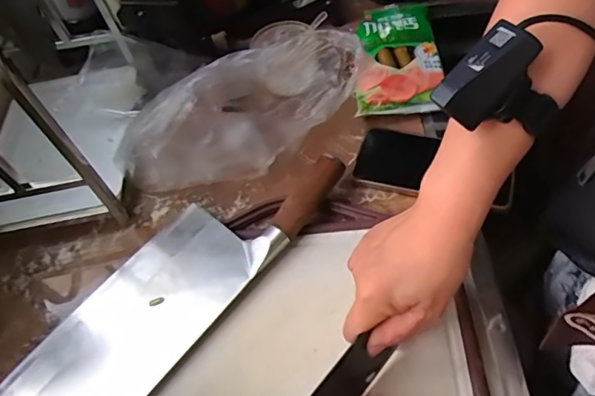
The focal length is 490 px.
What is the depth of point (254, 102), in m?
0.467
